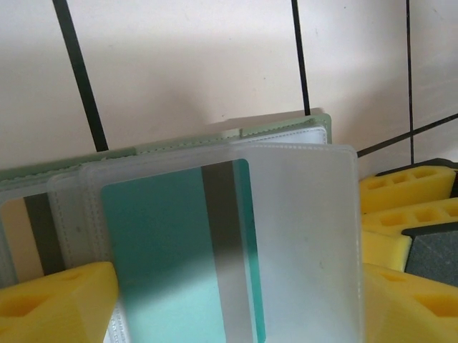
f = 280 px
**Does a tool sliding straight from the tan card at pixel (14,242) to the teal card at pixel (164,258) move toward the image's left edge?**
No.

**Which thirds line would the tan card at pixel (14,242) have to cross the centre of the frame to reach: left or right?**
Right.

